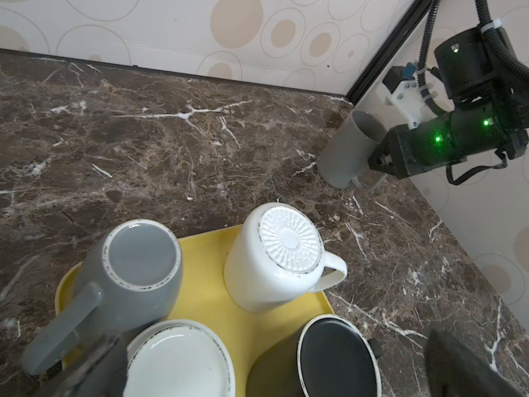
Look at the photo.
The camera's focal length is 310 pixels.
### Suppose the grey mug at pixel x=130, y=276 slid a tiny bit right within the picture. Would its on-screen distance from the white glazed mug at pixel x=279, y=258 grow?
no

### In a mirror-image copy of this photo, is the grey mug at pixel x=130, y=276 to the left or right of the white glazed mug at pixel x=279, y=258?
right

